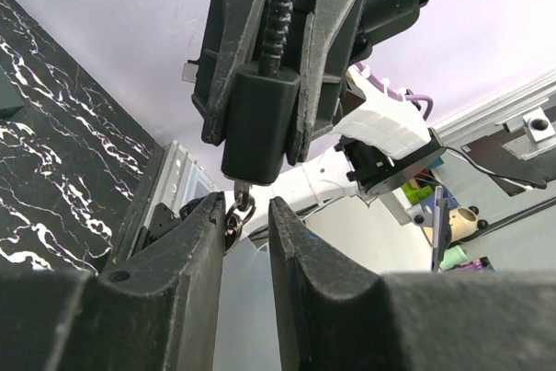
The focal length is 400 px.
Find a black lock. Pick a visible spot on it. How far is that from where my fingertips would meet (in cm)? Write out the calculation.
Where the fingertips would meet: at (244, 201), depth: about 14.9 cm
Black lock: at (264, 127), depth: about 11.5 cm
Ahead = object depth - fingertip depth = 11.5 - 14.9 = -3.4 cm
Right of the fingertips: about 0.6 cm
Down from the fingertips: about -2.5 cm
Total distance = sqrt(ahead^2 + right^2 + down^2) = sqrt((-3.4)^2 + 0.6^2 + (-2.5)^2) = 4.3 cm
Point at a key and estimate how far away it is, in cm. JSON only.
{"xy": [240, 199], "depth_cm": 13.5}
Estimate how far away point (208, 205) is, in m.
0.127
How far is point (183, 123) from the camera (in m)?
0.837
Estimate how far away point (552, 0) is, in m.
0.676
